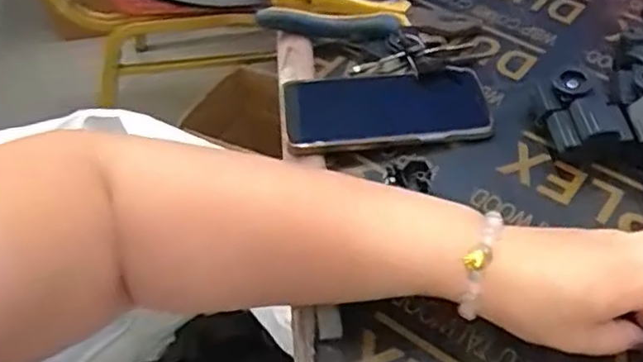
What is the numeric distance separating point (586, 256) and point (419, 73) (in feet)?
0.83

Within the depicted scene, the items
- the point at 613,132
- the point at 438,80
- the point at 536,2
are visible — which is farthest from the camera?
the point at 536,2

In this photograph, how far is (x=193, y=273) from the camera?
14.35 inches

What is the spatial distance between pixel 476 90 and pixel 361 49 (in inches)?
4.46

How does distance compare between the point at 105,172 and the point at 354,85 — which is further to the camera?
the point at 354,85

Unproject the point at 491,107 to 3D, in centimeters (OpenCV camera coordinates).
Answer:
(14.3, -6.2, 51.9)

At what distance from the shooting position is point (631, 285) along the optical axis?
318 mm

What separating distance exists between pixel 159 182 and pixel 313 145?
0.533ft

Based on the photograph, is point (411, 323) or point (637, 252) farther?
point (411, 323)

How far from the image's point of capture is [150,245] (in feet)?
1.17

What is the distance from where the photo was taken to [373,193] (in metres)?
0.37

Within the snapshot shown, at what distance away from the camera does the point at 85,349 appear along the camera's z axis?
78.9cm

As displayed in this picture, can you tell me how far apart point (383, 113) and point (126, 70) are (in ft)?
2.80

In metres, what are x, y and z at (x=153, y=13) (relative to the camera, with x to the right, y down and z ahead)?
(-0.281, -0.289, 1.158)

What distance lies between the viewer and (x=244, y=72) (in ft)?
4.00

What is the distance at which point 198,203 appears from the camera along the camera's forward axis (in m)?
0.35

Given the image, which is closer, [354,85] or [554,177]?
[554,177]

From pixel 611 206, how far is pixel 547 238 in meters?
0.13

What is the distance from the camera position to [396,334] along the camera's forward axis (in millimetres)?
403

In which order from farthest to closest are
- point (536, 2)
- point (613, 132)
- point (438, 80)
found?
point (536, 2) → point (438, 80) → point (613, 132)

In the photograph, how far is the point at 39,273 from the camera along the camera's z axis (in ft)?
1.12

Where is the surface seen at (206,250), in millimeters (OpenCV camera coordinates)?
(-59, 37, 358)

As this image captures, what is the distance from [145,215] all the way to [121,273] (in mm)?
36
